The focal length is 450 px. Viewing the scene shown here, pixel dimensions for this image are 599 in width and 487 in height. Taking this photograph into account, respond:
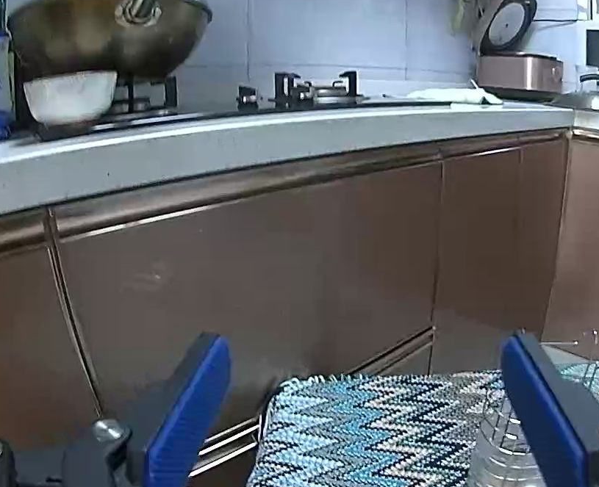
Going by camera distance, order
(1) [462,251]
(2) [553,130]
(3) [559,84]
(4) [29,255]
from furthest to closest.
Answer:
(3) [559,84]
(2) [553,130]
(1) [462,251]
(4) [29,255]

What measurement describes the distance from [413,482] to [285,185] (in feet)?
1.169

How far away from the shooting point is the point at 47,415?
39.7cm

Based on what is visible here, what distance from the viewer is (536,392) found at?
9.3cm

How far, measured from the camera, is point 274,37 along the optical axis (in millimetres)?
1072

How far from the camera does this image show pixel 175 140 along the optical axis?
41.4 cm

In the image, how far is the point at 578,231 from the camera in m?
1.061

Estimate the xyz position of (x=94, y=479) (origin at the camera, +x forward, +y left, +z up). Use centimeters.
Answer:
(7.3, 4.1, -4.6)

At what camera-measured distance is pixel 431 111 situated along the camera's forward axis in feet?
2.067

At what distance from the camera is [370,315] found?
671 mm

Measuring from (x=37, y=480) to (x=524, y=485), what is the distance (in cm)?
41.0

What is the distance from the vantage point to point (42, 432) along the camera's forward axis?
0.396 meters

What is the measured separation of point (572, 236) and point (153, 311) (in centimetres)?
110.3

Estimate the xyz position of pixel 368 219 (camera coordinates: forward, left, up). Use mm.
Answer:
(614, -94, 32)

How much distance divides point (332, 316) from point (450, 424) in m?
0.219

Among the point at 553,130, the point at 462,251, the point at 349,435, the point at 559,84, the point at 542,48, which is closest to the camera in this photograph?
the point at 349,435

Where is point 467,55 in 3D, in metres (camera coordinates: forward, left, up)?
(1.547, -0.632, 0.728)

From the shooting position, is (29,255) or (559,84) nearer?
(29,255)

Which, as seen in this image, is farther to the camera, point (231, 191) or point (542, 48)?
point (542, 48)

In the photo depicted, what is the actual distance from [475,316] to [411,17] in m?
1.011

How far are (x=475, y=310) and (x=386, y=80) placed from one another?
80.4 centimetres

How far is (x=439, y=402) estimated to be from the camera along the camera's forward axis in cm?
52.5

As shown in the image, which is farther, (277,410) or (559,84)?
(559,84)
